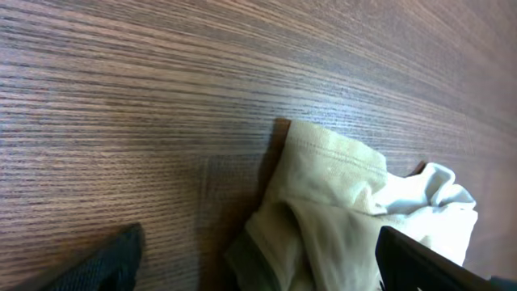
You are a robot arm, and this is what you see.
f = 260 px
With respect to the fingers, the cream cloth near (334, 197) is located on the right.
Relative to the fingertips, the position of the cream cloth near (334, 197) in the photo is higher.
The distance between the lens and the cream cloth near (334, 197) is 13.6 centimeters.
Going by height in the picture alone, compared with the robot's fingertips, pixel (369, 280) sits lower.
